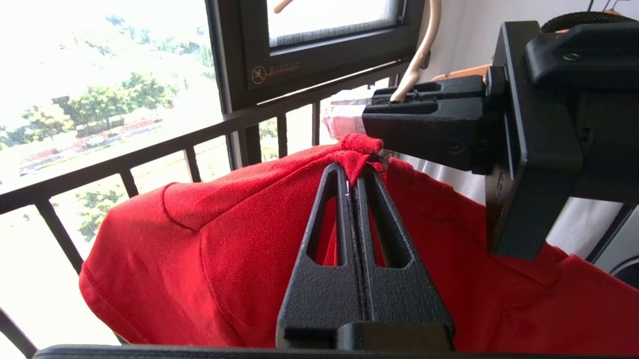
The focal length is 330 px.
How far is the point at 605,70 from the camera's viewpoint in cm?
12.1

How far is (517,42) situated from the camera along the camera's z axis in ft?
0.503

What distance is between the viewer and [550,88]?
0.428 ft

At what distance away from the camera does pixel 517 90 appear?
136 millimetres

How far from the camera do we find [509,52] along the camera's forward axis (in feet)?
0.496
